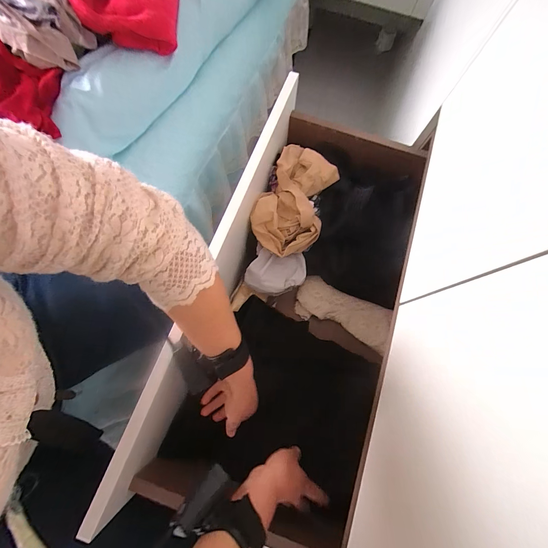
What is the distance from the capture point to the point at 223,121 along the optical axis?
701 mm

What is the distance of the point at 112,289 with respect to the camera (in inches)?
18.12

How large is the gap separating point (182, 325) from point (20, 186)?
0.635 feet

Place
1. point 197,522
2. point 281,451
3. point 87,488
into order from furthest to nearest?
point 87,488
point 281,451
point 197,522

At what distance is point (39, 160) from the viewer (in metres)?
0.18

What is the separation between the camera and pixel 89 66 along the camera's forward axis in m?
0.51

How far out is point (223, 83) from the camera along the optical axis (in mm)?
695

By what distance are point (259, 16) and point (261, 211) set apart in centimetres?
63.9

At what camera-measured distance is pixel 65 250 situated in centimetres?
19.9

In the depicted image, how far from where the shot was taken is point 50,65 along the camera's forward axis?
0.48 metres

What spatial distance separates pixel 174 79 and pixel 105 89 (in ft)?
0.49

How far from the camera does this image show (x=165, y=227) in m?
0.24

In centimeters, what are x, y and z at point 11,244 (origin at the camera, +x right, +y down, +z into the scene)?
(-17.7, -2.0, 18.3)

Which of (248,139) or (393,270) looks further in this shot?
(248,139)

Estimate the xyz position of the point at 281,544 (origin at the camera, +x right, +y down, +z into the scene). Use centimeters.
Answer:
(1.0, 37.5, 37.5)

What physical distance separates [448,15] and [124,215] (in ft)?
5.09

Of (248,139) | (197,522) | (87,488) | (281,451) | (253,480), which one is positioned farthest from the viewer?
(248,139)

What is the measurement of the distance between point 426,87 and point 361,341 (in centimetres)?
152.7

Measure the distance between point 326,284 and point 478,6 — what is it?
4.291 ft

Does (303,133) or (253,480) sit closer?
(253,480)

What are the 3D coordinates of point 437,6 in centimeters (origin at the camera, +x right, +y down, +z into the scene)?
(63.0, -103.1, 104.3)

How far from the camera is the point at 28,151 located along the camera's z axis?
0.18m
